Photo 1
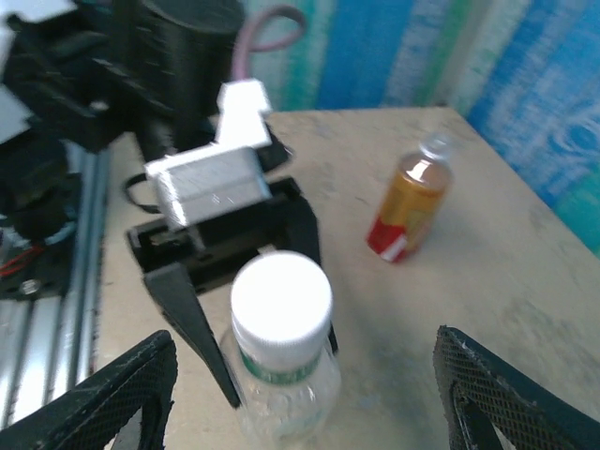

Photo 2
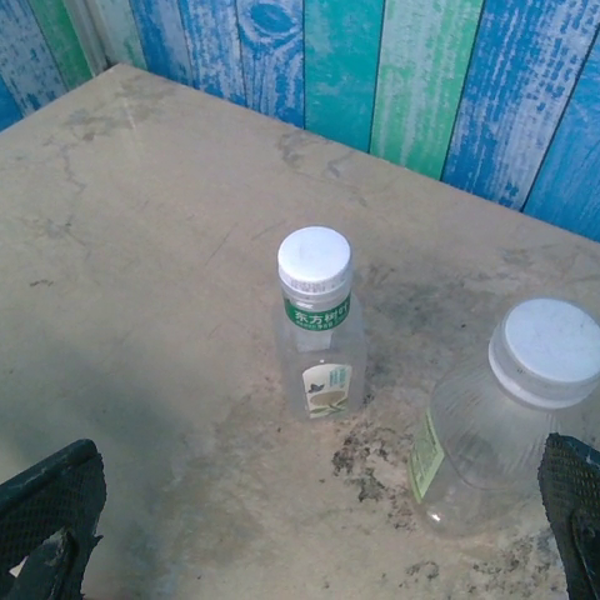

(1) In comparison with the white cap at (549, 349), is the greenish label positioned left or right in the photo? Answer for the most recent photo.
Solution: left
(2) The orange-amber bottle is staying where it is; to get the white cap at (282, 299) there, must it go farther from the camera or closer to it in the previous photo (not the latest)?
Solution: farther
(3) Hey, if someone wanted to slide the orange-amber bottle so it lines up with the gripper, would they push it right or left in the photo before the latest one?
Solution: left
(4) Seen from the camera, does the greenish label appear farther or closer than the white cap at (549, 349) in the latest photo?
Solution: farther
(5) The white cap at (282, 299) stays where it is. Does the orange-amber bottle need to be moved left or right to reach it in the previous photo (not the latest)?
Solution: left
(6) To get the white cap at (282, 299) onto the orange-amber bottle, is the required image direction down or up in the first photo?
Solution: up
